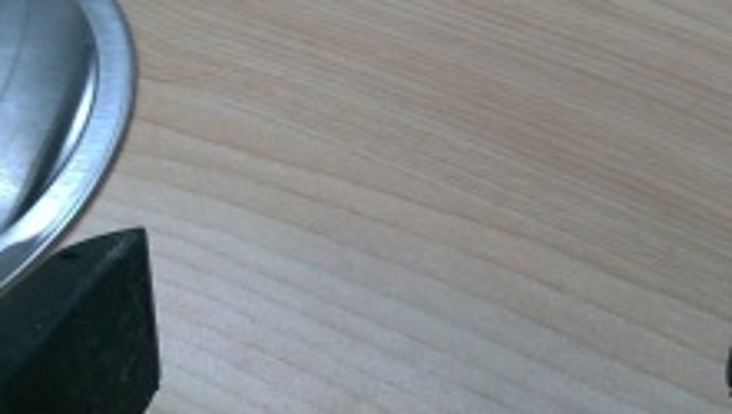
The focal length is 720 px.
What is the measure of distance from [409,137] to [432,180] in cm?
1.4

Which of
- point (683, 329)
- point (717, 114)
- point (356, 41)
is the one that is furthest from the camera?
point (356, 41)

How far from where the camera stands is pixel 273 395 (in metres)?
0.150

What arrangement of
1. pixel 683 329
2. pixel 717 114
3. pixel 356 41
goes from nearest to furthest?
pixel 683 329
pixel 717 114
pixel 356 41

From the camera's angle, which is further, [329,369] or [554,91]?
[554,91]

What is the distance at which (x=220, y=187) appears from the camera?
7.01 inches

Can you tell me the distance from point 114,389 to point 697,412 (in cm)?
11.3

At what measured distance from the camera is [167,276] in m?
0.166

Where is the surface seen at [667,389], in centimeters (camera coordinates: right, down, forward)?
(6.1, 3.7, 14.4)

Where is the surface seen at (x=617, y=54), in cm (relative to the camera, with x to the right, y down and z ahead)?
(6.7, -4.0, 19.0)

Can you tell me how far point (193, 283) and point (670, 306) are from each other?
0.106 meters

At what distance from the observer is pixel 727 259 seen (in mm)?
158

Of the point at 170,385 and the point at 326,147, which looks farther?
the point at 326,147

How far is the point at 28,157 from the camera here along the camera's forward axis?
0.602ft

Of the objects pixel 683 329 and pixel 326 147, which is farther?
pixel 326 147

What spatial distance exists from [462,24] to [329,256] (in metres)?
0.079

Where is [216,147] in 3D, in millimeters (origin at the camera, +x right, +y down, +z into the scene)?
(-38, -15, 184)

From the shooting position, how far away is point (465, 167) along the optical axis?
176 mm

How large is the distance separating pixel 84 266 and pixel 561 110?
131 mm

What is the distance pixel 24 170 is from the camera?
181 mm

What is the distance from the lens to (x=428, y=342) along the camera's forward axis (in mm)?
153

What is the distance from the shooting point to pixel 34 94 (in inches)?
7.63
